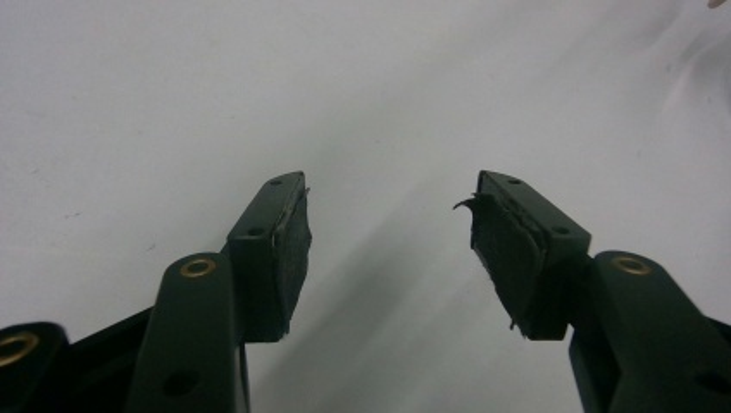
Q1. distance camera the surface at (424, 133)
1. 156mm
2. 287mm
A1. 1

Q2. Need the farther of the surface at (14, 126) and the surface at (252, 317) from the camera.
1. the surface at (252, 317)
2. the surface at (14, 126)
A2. 2

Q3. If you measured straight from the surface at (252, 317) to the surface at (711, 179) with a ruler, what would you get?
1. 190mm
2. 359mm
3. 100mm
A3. 1

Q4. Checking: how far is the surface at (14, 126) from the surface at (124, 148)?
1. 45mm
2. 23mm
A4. 1

